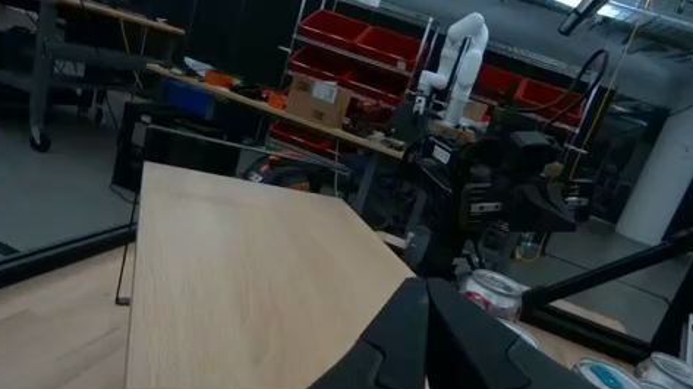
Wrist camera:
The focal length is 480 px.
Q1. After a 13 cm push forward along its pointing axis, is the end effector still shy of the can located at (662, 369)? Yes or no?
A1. Yes

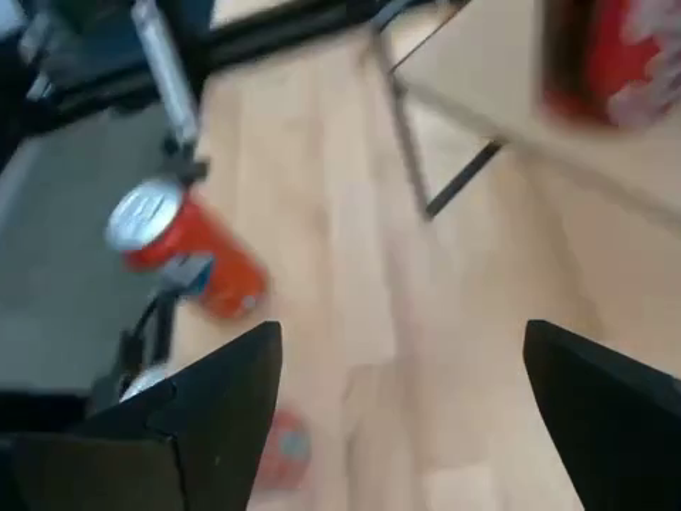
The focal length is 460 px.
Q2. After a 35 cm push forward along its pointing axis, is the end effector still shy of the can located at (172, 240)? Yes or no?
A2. No

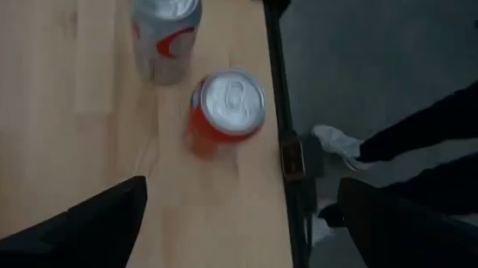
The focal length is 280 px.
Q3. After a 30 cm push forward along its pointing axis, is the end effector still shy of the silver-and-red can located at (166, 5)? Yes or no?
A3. No

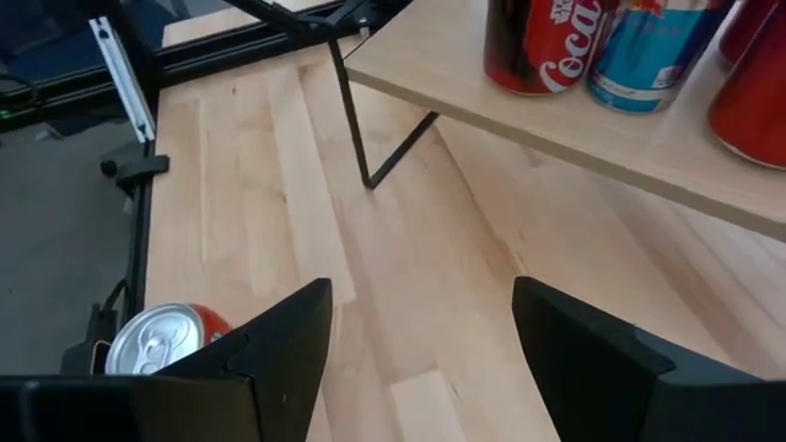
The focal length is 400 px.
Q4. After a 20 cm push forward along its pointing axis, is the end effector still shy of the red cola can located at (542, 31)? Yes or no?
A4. No

